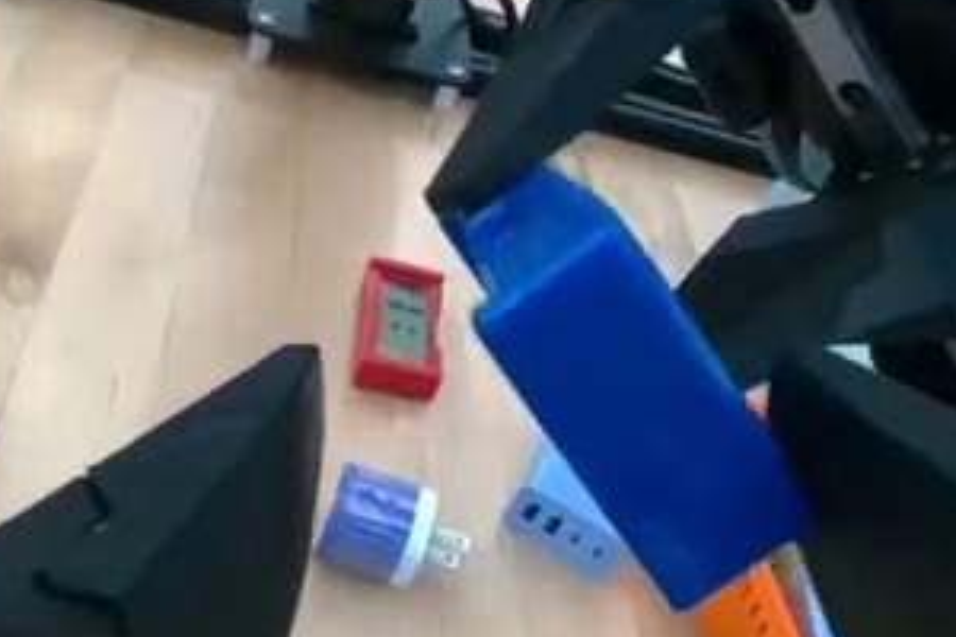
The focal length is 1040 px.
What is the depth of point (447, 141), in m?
0.565
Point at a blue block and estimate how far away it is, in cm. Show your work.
Position in the image: (581, 326)
Opposite edges: (546, 430), (693, 329)
Apparent size = sqrt((693 - 546)^2 + (430 - 329)^2) = 178 px
Actual size ≈ 1.6 cm
Depth = focal length * actual size / apparent size = 1040 * 1.6 / 178 = 9.3 cm
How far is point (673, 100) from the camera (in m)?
0.659
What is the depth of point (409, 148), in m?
0.549
